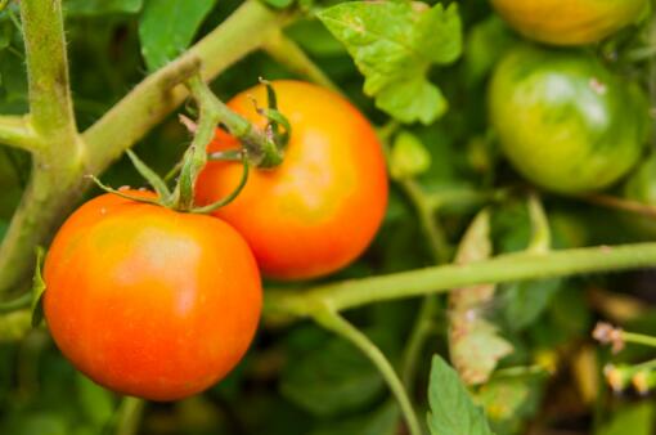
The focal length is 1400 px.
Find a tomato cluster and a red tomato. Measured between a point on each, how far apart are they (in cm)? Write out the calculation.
Tomato cluster: pixel (203, 264), depth ≈ 43.3 cm
Red tomato: pixel (149, 297), depth ≈ 42.8 cm
Offset in the image plane ≈ 1.9 cm
Depth offset = 43.3 − 42.8 = 0.5 cm
Straight-line distance = √(offset in the image plane² + depth offset²) = √(1.9² + 0.5²) = 2.0 cm
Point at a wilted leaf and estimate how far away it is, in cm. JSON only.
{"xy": [470, 313], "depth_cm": 52.7}
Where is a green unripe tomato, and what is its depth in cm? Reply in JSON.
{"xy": [566, 119], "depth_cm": 52.1}
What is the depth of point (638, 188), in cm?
55.4
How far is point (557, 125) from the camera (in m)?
0.522
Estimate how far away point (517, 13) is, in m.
0.506
